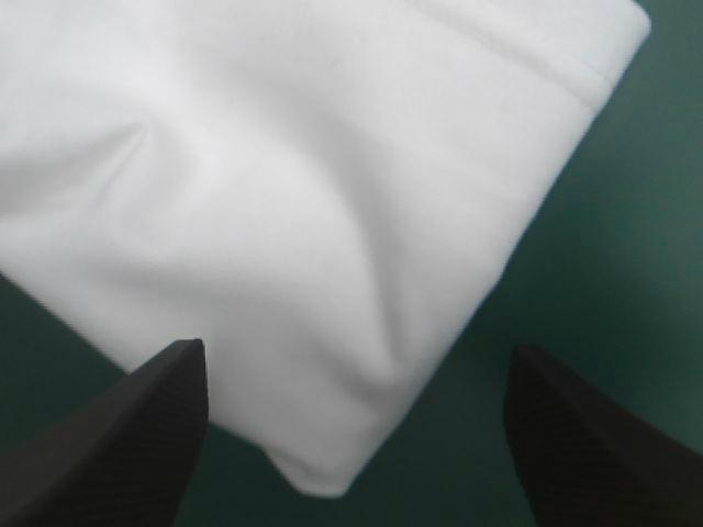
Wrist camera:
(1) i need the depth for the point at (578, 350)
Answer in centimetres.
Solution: roughly 13.8 centimetres
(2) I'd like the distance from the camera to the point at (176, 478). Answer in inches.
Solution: roughly 4.2 inches
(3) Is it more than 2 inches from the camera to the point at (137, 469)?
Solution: yes
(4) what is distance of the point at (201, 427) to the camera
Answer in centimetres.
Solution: roughly 11.9 centimetres
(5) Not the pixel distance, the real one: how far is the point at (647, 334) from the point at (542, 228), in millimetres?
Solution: roughly 35 millimetres
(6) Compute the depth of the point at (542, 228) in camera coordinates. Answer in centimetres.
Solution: roughly 13.8 centimetres
